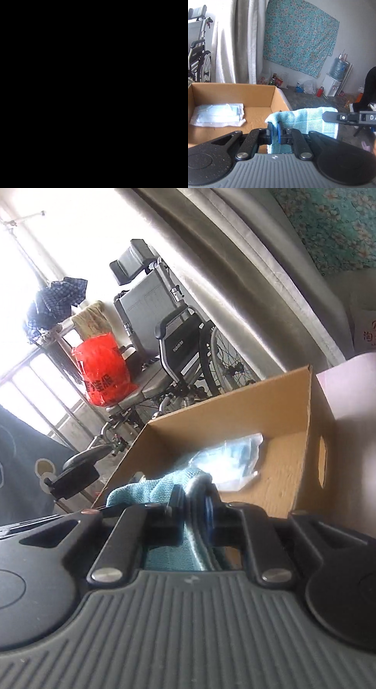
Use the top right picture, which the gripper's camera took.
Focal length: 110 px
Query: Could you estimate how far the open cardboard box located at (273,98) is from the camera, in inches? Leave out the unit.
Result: 18.9
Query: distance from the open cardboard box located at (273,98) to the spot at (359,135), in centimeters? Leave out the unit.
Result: 151.3
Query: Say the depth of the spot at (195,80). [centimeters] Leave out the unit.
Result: 77.4
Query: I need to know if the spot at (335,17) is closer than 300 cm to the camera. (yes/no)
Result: yes
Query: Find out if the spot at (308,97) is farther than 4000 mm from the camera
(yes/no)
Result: no
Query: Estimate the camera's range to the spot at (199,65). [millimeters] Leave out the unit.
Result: 786
